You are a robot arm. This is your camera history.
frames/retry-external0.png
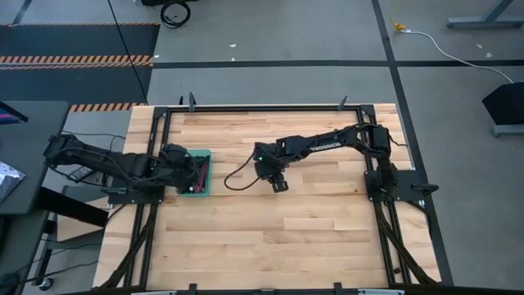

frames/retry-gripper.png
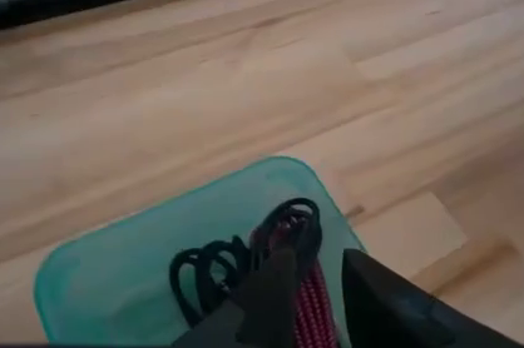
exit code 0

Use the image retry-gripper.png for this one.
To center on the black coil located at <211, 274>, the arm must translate left.
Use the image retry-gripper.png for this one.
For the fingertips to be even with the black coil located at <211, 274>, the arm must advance 8.7 centimeters.
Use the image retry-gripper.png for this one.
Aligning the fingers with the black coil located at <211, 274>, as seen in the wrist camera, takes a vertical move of 5.3 centimeters down.
